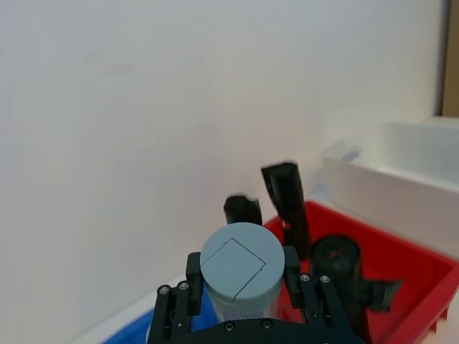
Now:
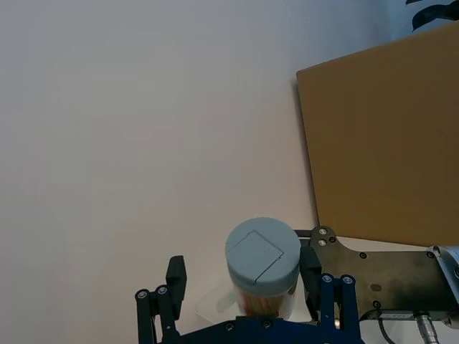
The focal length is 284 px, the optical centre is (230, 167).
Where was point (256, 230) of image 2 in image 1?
moved
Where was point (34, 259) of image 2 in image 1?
[200, 89]
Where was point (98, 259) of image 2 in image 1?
[244, 99]
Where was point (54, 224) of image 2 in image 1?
[213, 61]
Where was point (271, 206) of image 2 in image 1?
[394, 78]
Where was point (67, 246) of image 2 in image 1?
[221, 82]
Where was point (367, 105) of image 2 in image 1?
out of view
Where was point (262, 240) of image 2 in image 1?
moved
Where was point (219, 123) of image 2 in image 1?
out of view
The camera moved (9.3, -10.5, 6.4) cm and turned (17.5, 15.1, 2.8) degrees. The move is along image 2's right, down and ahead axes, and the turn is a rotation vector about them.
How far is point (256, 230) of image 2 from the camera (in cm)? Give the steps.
In image 1: it moved, so can't triangulate
Depth ≈ 19.3 cm
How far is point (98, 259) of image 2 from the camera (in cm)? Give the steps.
In image 1: (244, 99)
Lens distortion: small
Without the rotation = (244, 99) rotated by (-17.5, -15.1, -2.8) degrees = (167, 188)
Parallax in y = 188 − 259 = -71 px
Pixels from centre = 188 − 167 = 21 px
Depth = (focal length × move down − pixels from centre × move ahead) / parallax = (284 × (-10.5) − 21 × 6.4) / (-71) = (-2982 − 134.4) / (-71) = -3116.4 / (-71) = 43.9 cm
